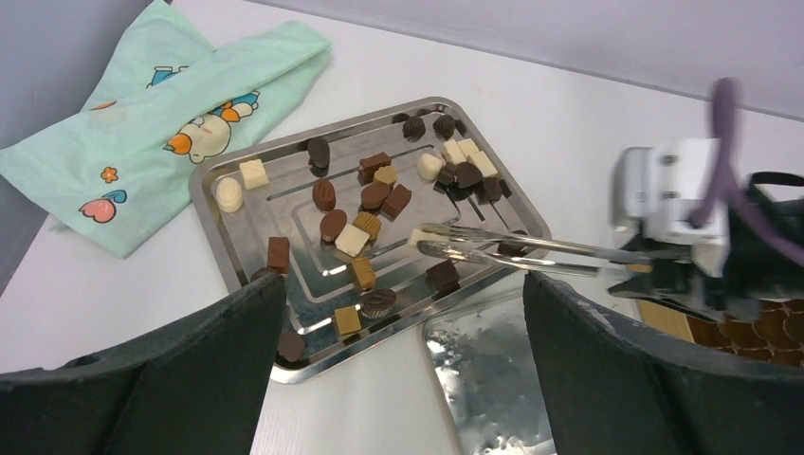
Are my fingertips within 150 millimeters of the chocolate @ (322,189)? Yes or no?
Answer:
No
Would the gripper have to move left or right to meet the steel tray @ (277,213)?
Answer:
left
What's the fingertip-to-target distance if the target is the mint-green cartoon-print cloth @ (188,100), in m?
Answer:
0.403
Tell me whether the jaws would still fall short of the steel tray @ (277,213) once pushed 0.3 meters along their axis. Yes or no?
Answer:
No
